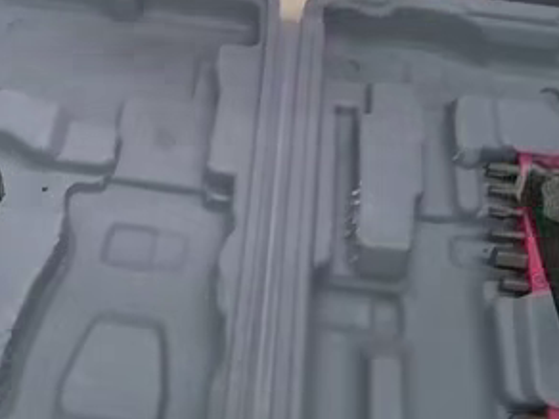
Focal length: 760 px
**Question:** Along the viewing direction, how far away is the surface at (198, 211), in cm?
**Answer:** 23.4 cm, roughly.

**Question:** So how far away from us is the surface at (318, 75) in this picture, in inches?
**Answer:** Estimated at 9.5 in.

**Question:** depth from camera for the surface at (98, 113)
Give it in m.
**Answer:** Roughly 0.245 m from the viewpoint.

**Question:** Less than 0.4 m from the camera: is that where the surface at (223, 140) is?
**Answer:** yep

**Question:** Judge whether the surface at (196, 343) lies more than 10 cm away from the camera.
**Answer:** yep

